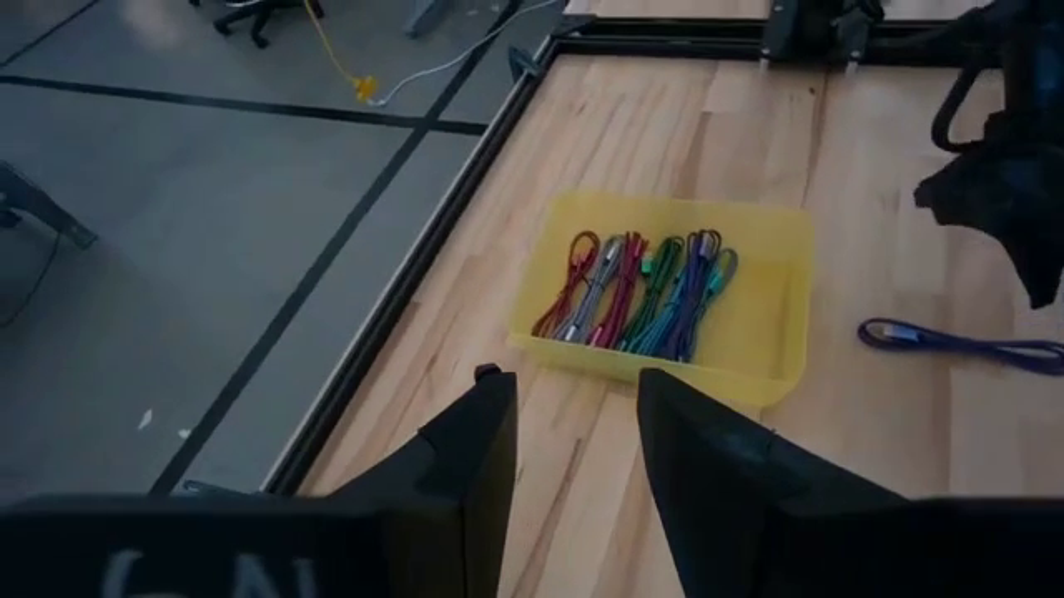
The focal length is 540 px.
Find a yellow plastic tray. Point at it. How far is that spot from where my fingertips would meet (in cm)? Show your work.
Where the fingertips would meet: pixel (586, 398), depth ~ 11.0 cm
Yellow plastic tray: pixel (743, 367), depth ~ 50.1 cm
Forward = object depth - fingertip depth = 50.1 - 11.0 = 39.1 cm
Right of the fingertips ~ 18.3 cm
Down from the fingertips ~ 4.0 cm
Straight-line distance = sqrt(forward**2 + right**2 + down**2) = sqrt(39.1**2 + 18.3**2 + 4.0**2) = 43.4 cm
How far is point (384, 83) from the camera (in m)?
2.704
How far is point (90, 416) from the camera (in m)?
1.829
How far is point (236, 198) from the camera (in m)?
2.391
